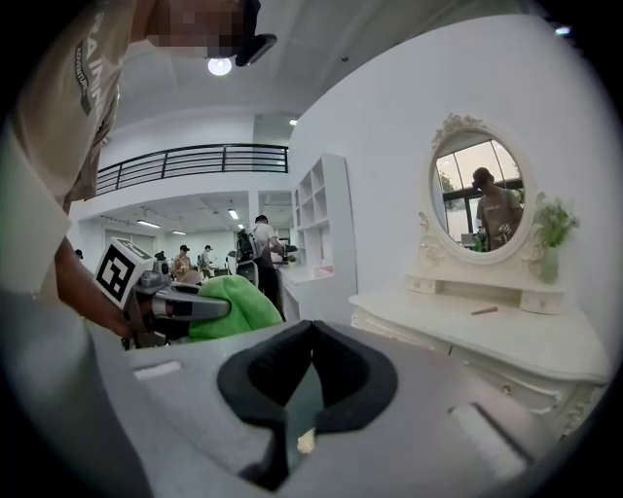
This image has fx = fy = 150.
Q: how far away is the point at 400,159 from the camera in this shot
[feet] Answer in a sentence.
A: Relative to the camera, the point at 400,159 sits at a depth of 2.7 feet.
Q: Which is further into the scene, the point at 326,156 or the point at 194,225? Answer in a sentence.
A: Ranking the point at 326,156 and the point at 194,225 by depth, the farther comes out as the point at 194,225.
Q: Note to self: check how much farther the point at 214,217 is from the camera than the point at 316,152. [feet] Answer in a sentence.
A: The distance from the camera to the point at 214,217 exceeds that to the point at 316,152 by 7.9 feet.
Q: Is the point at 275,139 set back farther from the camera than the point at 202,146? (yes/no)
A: Yes
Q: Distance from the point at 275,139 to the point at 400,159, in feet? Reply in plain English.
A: Straight-line distance, the point at 400,159 to the point at 275,139: 13.4 feet.
